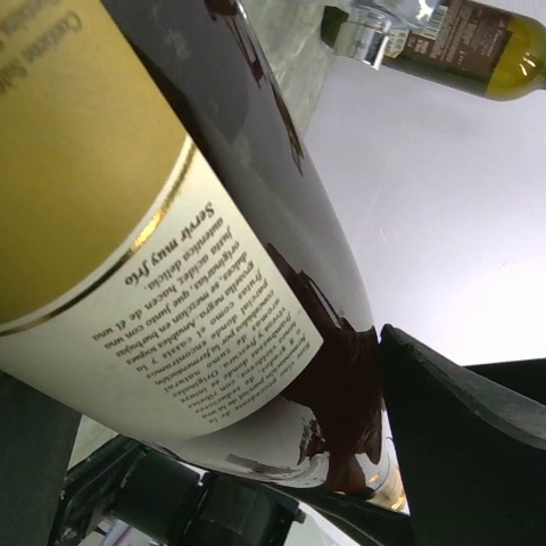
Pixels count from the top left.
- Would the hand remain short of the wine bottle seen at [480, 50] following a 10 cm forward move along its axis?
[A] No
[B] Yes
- B
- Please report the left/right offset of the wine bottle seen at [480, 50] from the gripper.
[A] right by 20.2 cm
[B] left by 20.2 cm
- A
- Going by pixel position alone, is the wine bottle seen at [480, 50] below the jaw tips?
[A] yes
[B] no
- B
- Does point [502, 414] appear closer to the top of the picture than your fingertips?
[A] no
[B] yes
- A
